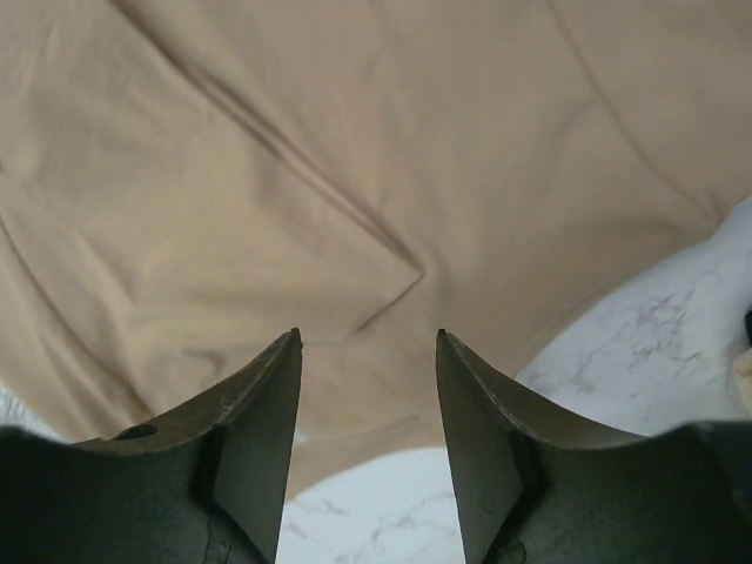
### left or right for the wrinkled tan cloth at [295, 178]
Left.

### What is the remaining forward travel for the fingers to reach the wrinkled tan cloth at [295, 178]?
About 3.5 inches.

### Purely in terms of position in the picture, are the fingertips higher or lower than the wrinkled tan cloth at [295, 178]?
Lower.

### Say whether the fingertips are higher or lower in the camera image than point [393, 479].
Higher.

